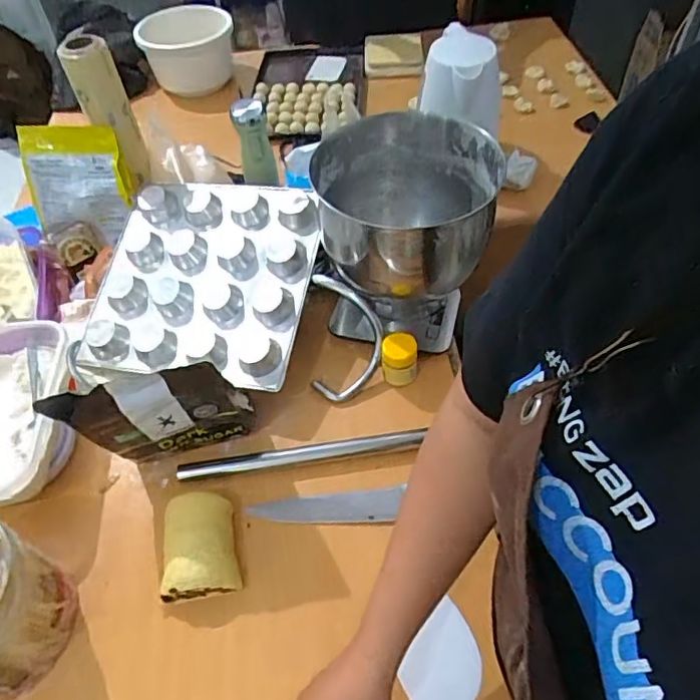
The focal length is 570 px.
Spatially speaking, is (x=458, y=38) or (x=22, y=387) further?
(x=458, y=38)

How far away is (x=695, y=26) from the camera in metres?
1.74

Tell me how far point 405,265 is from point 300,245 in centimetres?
15.9

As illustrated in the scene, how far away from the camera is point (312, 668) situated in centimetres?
56.9

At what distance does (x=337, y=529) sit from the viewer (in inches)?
25.19

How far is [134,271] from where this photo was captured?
79.4 cm

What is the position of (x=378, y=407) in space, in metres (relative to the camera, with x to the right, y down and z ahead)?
(0.037, 0.075, 0.731)

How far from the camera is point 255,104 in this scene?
789 millimetres

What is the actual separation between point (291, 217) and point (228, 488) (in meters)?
0.37

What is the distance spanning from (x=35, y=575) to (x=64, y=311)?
403mm

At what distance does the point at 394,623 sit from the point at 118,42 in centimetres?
118.2

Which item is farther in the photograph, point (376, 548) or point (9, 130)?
point (9, 130)

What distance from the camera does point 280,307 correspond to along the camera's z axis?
2.404 ft

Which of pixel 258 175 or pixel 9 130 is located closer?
pixel 258 175

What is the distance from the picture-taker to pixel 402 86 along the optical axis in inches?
51.50

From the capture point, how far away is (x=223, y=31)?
3.826ft

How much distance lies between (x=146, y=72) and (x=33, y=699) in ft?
3.77

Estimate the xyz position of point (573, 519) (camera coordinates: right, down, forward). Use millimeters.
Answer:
(109, 83, 276)

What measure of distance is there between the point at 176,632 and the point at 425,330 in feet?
1.54

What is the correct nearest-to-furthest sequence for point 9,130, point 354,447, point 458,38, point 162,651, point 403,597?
point 403,597 → point 162,651 → point 354,447 → point 458,38 → point 9,130

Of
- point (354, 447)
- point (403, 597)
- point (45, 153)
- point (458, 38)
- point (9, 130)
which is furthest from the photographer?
point (9, 130)

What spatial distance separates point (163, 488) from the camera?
690 mm

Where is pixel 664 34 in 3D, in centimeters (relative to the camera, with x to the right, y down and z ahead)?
(100.6, -100.9, 181.0)
